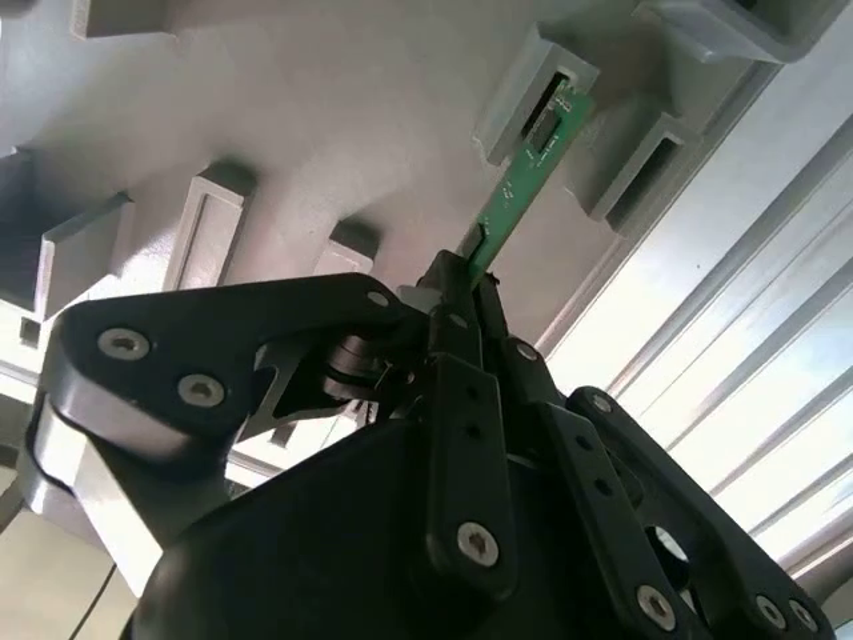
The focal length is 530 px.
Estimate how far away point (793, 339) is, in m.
0.21
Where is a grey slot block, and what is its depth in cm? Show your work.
Position in the image: (543, 59)
Opposite edges: (486, 159), (567, 50)
Size in pixels = √((567 - 486)² + (159 - 50)²) = 136 px
Actual size ≈ 3.5 cm
Depth = focal length × actual size / size in pixels = 530 × 3.5 / 136 = 13.6 cm
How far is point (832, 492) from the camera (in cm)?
25.3
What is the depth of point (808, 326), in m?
0.21
